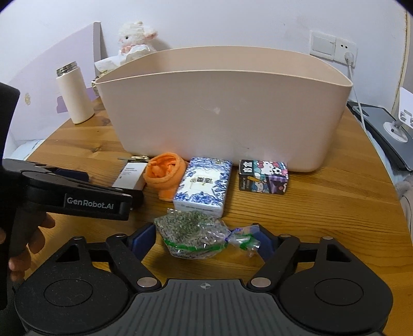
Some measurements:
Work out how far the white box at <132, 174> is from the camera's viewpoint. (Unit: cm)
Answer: 21.4
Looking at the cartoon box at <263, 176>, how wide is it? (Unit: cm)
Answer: 3.4
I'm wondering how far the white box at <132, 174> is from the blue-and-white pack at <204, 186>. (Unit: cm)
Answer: 9.1
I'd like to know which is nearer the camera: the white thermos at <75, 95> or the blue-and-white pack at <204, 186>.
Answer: blue-and-white pack
